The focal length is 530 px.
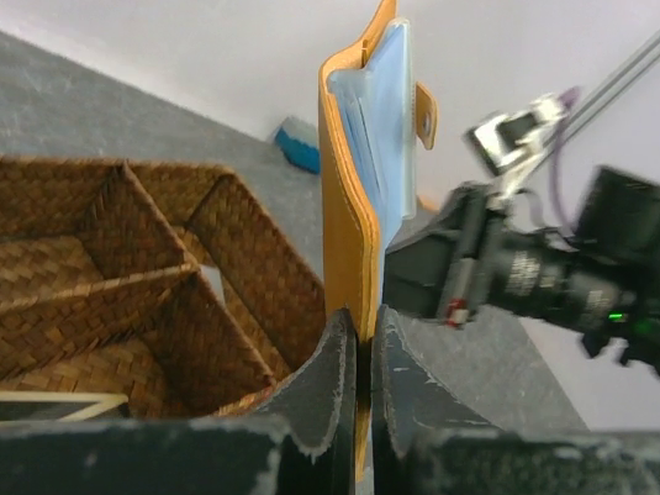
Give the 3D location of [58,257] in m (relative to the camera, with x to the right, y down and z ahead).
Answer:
(-0.188, 0.007, 0.387)

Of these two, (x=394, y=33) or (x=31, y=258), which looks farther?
(x=31, y=258)

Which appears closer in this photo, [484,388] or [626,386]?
[484,388]

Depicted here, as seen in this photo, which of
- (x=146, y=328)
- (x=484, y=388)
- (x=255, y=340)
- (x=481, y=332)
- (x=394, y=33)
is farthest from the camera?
(x=481, y=332)

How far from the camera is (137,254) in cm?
37.4

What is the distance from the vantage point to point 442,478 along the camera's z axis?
0.031 metres

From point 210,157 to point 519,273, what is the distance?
383 millimetres

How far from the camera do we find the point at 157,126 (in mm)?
580

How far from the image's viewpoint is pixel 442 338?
66.8 centimetres

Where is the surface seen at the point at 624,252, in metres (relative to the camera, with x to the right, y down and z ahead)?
(0.195, 0.003, 0.336)

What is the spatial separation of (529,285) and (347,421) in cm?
30.2

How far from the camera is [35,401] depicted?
1.008 ft

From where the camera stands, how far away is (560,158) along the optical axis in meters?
0.947

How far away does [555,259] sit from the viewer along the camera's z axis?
0.354m

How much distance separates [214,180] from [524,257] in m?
0.262

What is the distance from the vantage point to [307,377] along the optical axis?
9.7cm

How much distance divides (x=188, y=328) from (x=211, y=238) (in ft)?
0.460

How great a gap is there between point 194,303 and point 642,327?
0.292 m

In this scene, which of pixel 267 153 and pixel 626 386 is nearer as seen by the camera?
pixel 267 153

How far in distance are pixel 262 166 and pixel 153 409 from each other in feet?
1.243

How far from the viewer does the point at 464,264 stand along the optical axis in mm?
352

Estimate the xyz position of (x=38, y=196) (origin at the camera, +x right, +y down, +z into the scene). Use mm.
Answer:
(-184, -32, 353)

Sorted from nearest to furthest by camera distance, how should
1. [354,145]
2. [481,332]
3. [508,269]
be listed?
[354,145], [508,269], [481,332]
